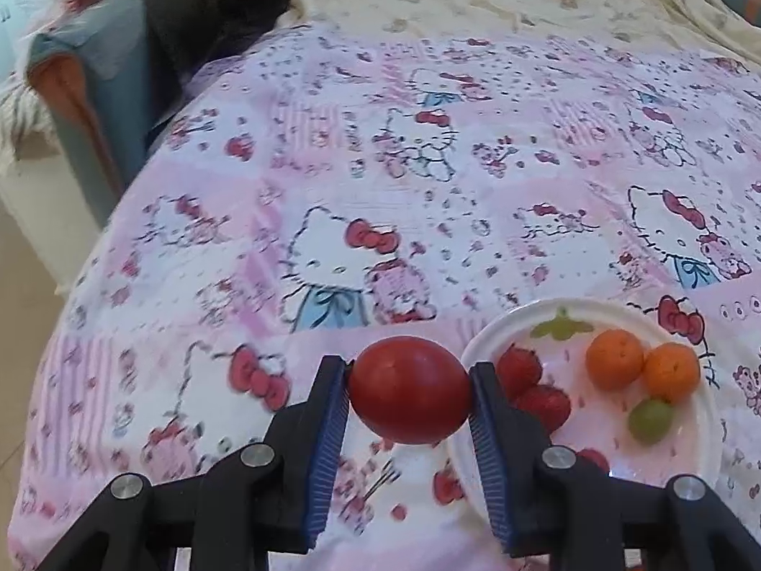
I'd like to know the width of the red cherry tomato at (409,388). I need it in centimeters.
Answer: 3 centimeters
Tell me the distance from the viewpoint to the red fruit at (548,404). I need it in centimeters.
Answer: 26 centimeters
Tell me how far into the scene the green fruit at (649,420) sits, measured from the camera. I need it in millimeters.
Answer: 252 millimeters
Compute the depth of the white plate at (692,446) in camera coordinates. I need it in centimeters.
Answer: 24 centimeters
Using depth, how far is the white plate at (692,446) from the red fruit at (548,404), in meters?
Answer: 0.12 meters
